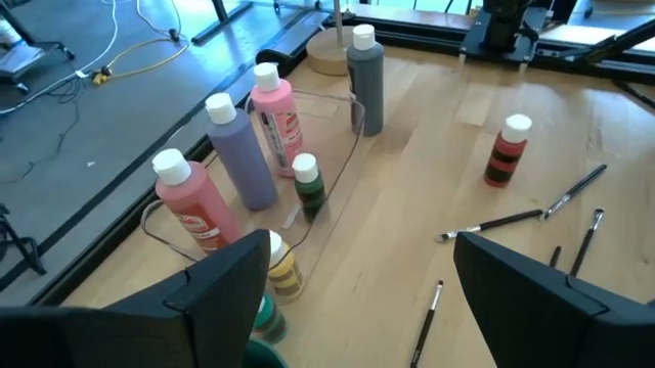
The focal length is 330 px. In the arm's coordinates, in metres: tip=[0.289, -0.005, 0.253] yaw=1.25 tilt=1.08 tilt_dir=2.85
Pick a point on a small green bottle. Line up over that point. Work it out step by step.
Small green bottle: pixel (306, 186)
Where the gripper would land: below the image
Error right in the image ≈ -0.050 m
Error up in the image ≈ 0.191 m
Image right, in the arm's axes = (cos(yaw), sin(yaw)) = (cos(1.25), sin(1.25)) = (0.315, 0.949)
Image up, in the arm's axes = (-sin(yaw), cos(yaw)) = (-0.949, 0.315)
Move = error right × image right + error up × image up = -0.050 × (0.315, 0.949) + 0.191 × (-0.949, 0.315) = (-0.197, 0.013) m
Goal = tip + move = (0.289, -0.005) + (-0.197, 0.013) = (0.092, 0.008) m
Distance to move = √((-0.197)² + 0.013²) = 0.197 m
Lined up to begin with (within 0.02 m)? 0.197 ≥ 0.02, so no
